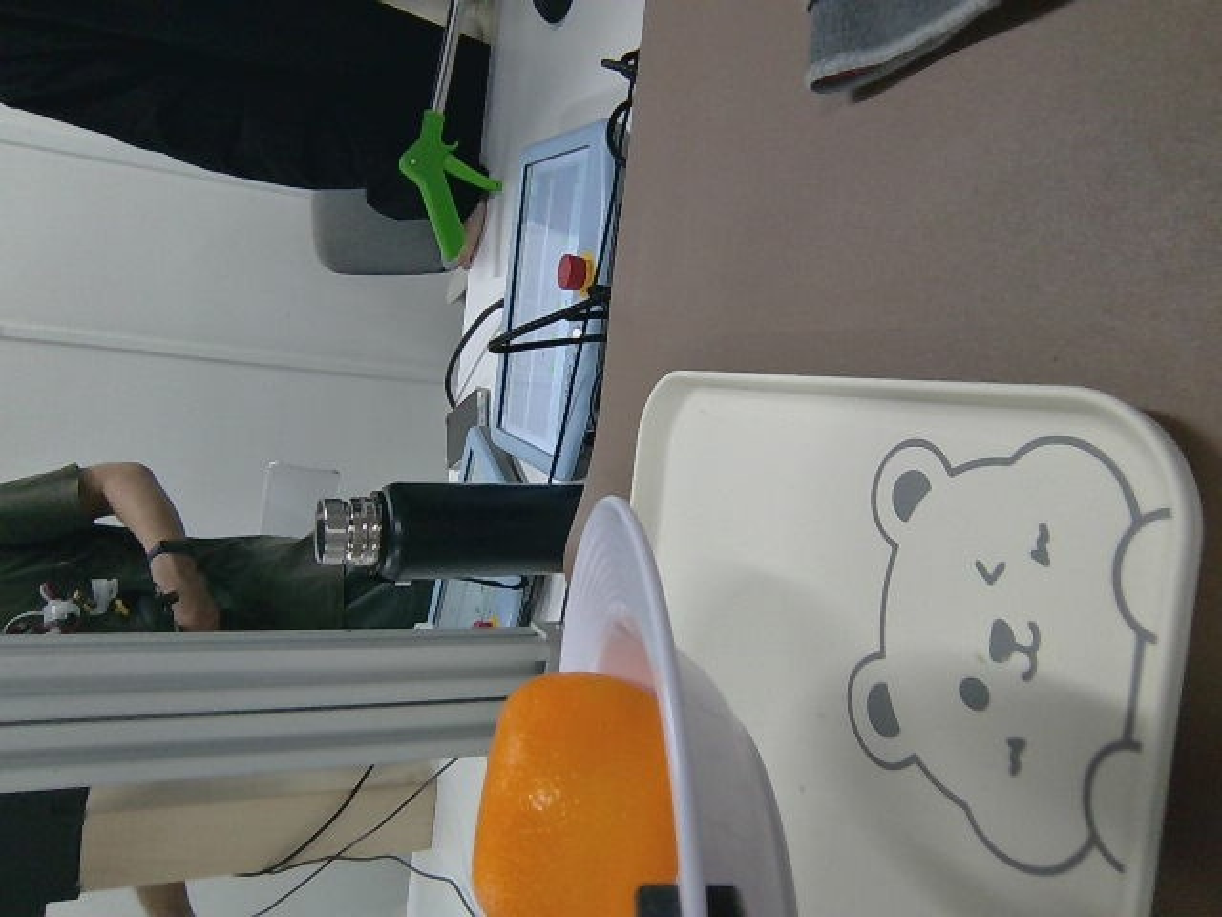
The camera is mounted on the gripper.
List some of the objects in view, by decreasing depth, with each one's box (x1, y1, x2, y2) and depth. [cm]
1. green grabber tool: [399, 0, 502, 262]; 95.6 cm
2. red emergency stop button: [558, 254, 594, 292]; 66.0 cm
3. black bottle: [315, 483, 582, 581]; 55.4 cm
4. white bear tray: [632, 373, 1201, 917]; 25.2 cm
5. orange fruit: [474, 672, 678, 917]; 16.8 cm

